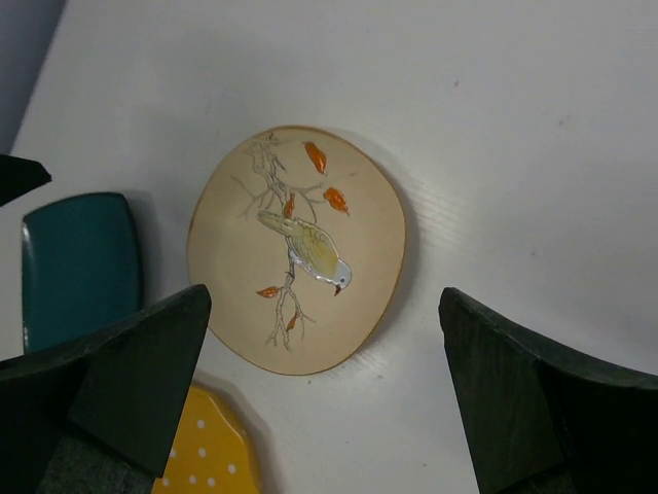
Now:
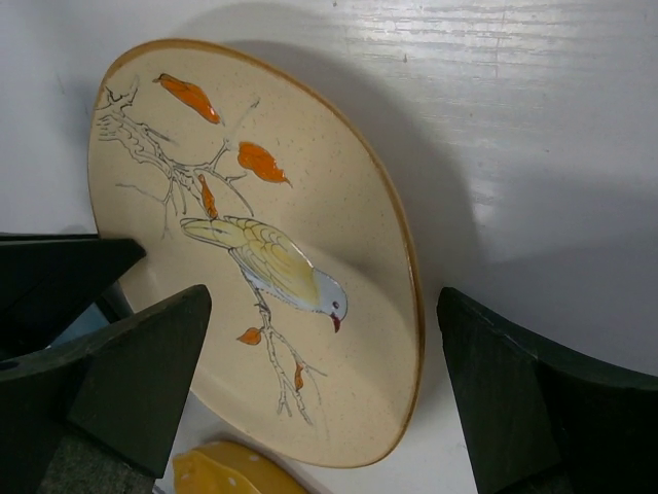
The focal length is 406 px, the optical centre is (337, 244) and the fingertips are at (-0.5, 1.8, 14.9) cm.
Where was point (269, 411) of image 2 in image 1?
[260, 341]
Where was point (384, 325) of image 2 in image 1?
[369, 295]
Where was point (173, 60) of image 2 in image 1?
[323, 140]
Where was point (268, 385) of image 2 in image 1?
[266, 325]
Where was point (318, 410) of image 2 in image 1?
[298, 342]
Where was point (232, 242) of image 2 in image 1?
[291, 233]
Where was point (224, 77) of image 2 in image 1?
[345, 158]
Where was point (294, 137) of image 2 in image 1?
[364, 196]
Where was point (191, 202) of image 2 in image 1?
[276, 204]
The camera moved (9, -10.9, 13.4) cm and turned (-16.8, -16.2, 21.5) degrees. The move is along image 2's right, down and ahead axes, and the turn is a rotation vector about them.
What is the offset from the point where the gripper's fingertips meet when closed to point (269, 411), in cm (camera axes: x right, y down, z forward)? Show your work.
Match in image 1: (260, 341)
Lens distortion: small
Without the rotation = (260, 341) rotated by (16.8, 16.2, -21.5) degrees = (392, 221)
Shift in y = 221 − 411 = -190 px
Pixels from centre = 221 − 244 = -23 px
Depth = (focal length × move down − pixels from centre × move ahead) ÷ shift = (406 × (-10.9) − (-23) × 13.4) ÷ (-190) = (-4425.4 − (-308.2)) ÷ (-190) = -4117.2 ÷ (-190) = 21.7 cm
Right of the camera = (x − centre x) × depth ÷ focal length = (269 − 337) × 21.7 ÷ 406 = -3.6 cm
Down from the camera = (y − centre y) × depth ÷ focal length = (411 − 244) × 21.7 ÷ 406 = 8.9 cm
Offset = (right, down, depth) − fingertips = (-3.6, 8.9, 21.7) − (-0.5, 1.8, 14.9) = (-3.1, 7.1, 6.8) cm
Would closing now pinch that exact spot? no
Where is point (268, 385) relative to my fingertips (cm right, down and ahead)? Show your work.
Match in image 1: (266, 325)
Lens distortion: small
Without the rotation = (266, 325) rotated by (16.8, 16.2, -21.5) degrees = (392, 205)
Shift in y = 205 − 385 = -180 px
Pixels from centre = 205 − 244 = -39 px
Depth = (focal length × move down − pixels from centre × move ahead) ÷ shift = (406 × (-10.9) − (-39) × 13.4) ÷ (-180) = (-4425.4 − (-522.6)) ÷ (-180) = -3902.8 ÷ (-180) = 21.7 cm
Right of the camera = (x − centre x) × depth ÷ focal length = (268 − 337) × 21.7 ÷ 406 = -3.7 cm
Down from the camera = (y − centre y) × depth ÷ focal length = (385 − 244) × 21.7 ÷ 406 = 7.5 cm
Offset = (right, down, depth) − fingertips = (-3.7, 7.5, 21.7) − (-0.5, 1.8, 14.9) = (-3.2, 5.7, 6.8) cm
Would closing now pinch that exact spot? no
